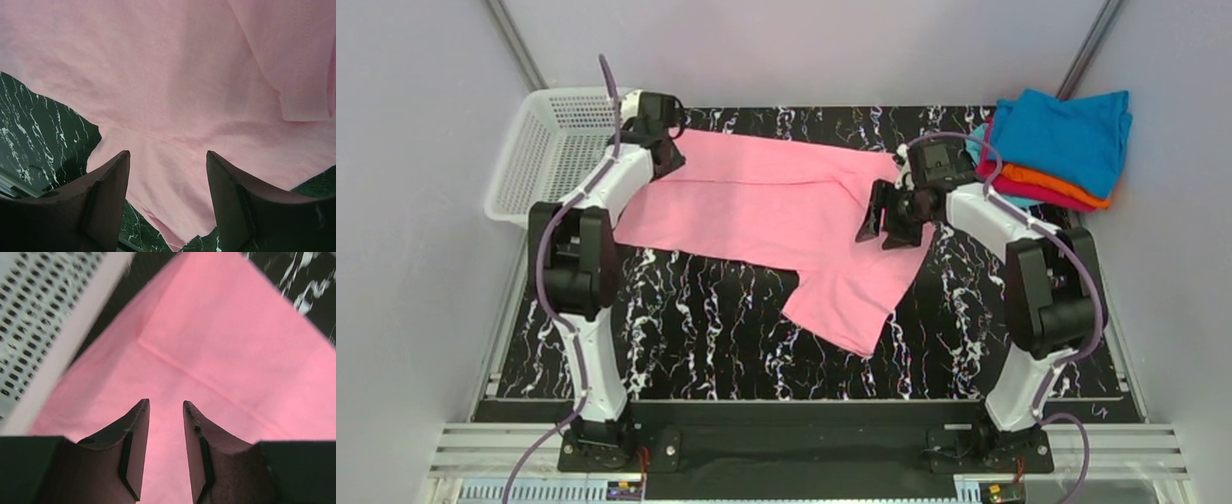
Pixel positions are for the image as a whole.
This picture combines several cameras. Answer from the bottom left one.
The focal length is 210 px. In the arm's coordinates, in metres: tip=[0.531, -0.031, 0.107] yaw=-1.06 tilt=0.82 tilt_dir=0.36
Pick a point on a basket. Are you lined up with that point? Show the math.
Basket: at (36, 325)
Where the gripper would land, going straight down: (155, 392)
Offset right in the picture ≈ -0.124 m
Offset up in the picture ≈ 0.072 m
Picture right, in the arm's axes = (cos(yaw), sin(yaw)) = (cos(-1.06), sin(-1.06)) = (0.489, -0.872)
Picture up, in the arm's axes = (-sin(yaw), cos(yaw)) = (0.872, 0.489)
Move = offset right · picture right + offset up · picture up = -0.124 · (0.489, -0.872) + 0.072 · (0.872, 0.489) = (0.002, 0.143) m
Goal = tip + move = (0.531, -0.031) + (0.002, 0.143) = (0.533, 0.112) m
Distance to move = √(0.002² + 0.143²) = 0.143 m
Lined up (within 0.02 m)? 0.143 ≥ 0.02, so no
